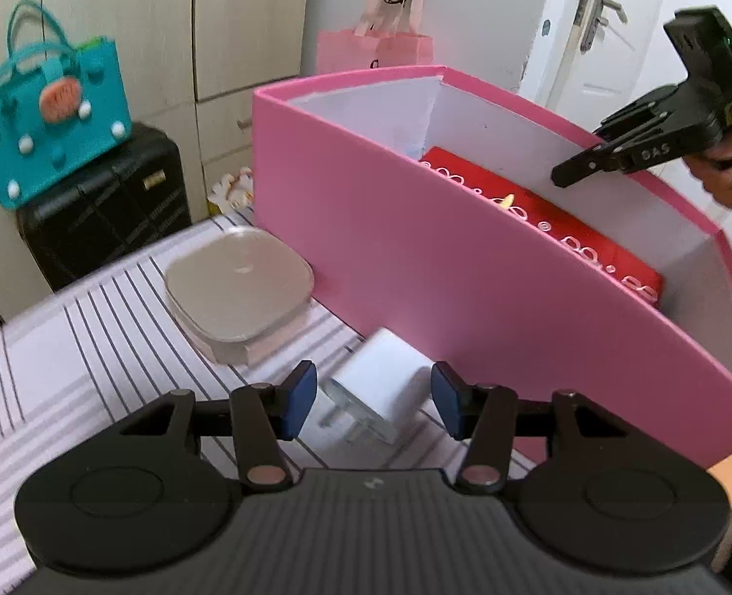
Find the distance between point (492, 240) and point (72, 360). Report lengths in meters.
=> It's about 0.232 m.
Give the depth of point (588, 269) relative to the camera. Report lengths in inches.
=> 4.1 in or so.
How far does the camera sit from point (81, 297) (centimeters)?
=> That's 19.3 cm.
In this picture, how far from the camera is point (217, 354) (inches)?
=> I'd estimate 7.0 in.
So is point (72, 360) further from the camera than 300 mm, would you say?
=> no
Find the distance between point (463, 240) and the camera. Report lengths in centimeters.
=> It's roughly 13.3 cm from the lens.
